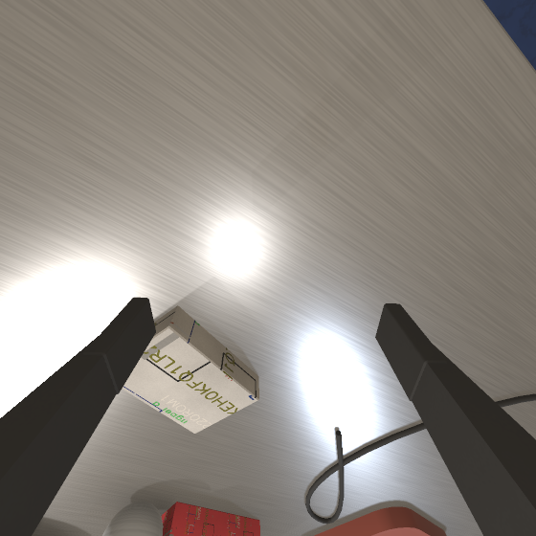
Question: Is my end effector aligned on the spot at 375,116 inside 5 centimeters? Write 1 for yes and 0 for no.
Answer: 0

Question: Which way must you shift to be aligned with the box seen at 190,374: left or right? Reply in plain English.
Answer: Left!

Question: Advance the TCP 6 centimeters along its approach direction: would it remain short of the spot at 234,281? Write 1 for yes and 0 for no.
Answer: 0

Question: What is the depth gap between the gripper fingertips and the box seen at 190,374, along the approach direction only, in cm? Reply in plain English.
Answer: 2 centimeters in the pointing direction.

